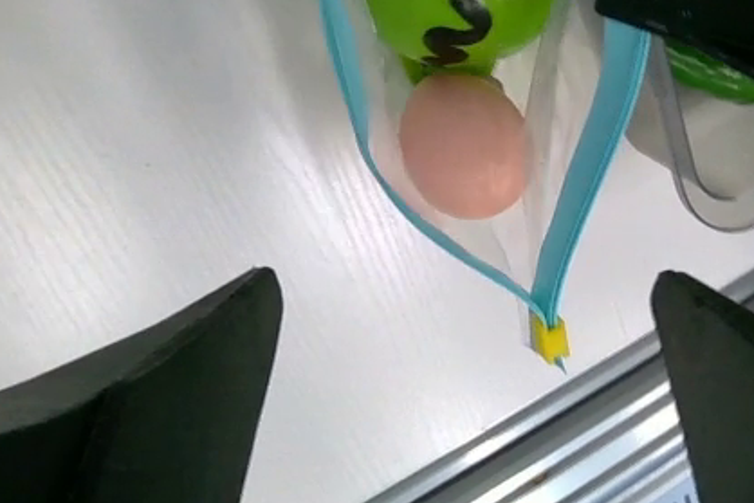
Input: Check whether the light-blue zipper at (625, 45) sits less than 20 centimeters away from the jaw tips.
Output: Yes
